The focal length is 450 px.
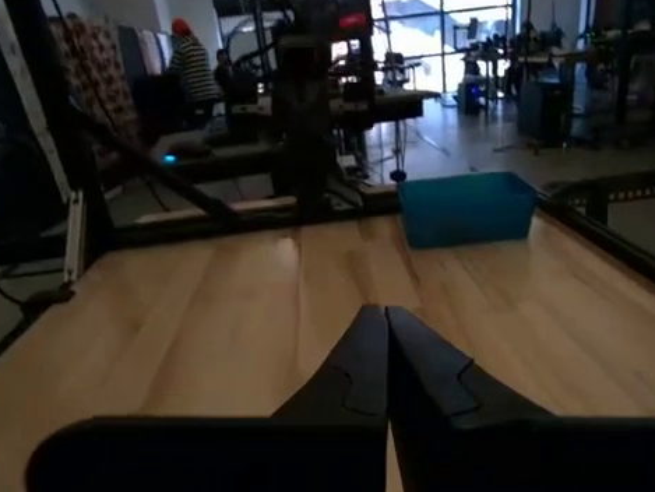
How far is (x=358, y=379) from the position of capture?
6.8cm

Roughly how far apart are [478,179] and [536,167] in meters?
3.29

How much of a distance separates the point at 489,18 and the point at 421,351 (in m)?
5.14

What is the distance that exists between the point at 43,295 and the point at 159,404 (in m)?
0.34

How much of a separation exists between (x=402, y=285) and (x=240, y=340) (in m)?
0.20

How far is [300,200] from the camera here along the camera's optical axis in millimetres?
781

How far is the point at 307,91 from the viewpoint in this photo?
1.805 ft

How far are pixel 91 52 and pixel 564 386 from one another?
4023 millimetres

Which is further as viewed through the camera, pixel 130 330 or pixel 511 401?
pixel 130 330

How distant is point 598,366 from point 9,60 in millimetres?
3994

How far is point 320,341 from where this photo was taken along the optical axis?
17.96 inches

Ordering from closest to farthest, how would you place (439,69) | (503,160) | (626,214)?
(626,214)
(503,160)
(439,69)

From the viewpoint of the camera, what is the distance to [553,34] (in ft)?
14.23

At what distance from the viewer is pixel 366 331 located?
88 millimetres

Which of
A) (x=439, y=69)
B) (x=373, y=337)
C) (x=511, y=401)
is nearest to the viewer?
(x=511, y=401)

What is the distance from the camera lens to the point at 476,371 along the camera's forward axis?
7.1 cm

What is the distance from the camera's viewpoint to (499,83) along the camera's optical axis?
4.64 meters

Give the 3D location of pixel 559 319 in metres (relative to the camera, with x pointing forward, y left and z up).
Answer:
(0.439, -0.229, -0.072)

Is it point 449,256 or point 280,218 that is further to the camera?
point 280,218

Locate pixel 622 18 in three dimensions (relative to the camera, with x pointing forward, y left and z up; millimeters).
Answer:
(3672, -2450, 1887)

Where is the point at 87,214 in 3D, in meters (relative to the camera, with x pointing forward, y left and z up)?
(0.744, 0.387, 0.051)

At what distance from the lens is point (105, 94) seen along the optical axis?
3.58 metres

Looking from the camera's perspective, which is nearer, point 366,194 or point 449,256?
point 449,256
